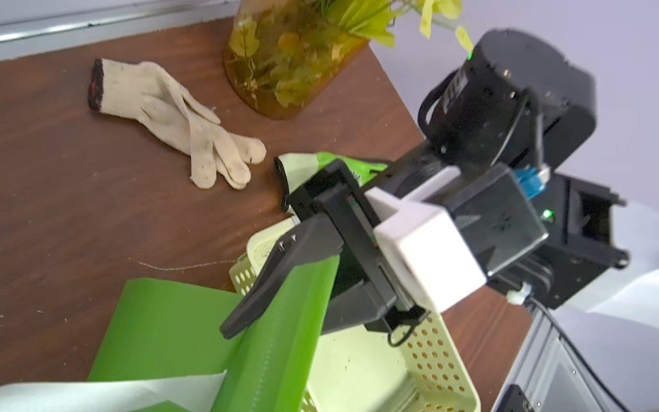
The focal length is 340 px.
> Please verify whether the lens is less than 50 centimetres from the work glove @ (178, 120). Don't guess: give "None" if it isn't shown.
Yes.
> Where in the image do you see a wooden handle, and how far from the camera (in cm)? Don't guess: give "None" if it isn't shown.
None
